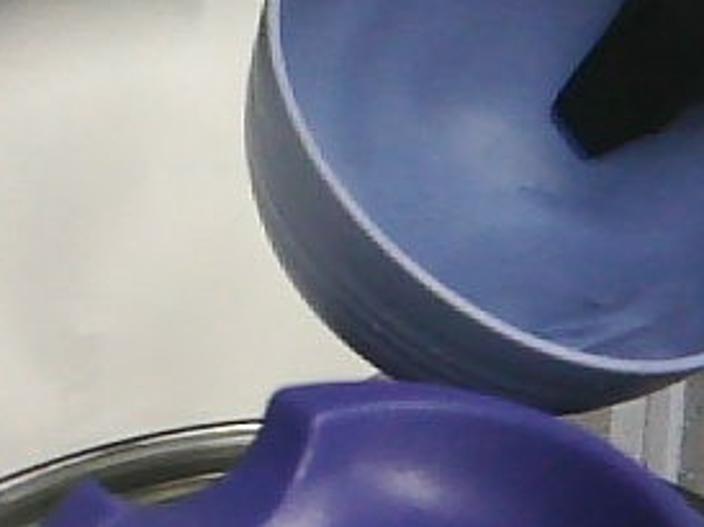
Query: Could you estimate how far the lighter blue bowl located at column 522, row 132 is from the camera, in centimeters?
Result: 35.3
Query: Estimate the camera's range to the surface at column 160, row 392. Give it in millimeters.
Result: 614
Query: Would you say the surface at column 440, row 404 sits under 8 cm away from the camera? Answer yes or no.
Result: no
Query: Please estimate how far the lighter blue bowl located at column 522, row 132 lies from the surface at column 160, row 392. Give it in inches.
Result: 12.3
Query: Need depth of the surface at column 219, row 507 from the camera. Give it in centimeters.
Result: 10.0
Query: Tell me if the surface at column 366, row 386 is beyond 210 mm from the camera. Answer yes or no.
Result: no
